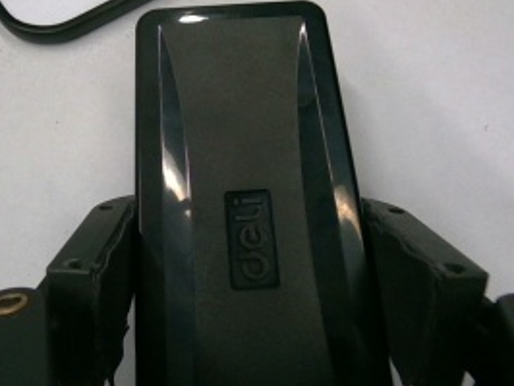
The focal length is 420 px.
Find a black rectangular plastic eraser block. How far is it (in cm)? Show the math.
Location: (261, 334)
Edges: (139, 217), (358, 213)
Apparent size = sqrt((358 - 139)^2 + (217 - 213)^2) = 219 px
Real size: about 4.2 cm
Distance from the camera = focal length * real size / apparent size = 420 * 4.2 / 219 = 8.1 cm
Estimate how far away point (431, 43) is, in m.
0.136
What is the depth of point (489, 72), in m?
0.134
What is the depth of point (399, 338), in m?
0.072
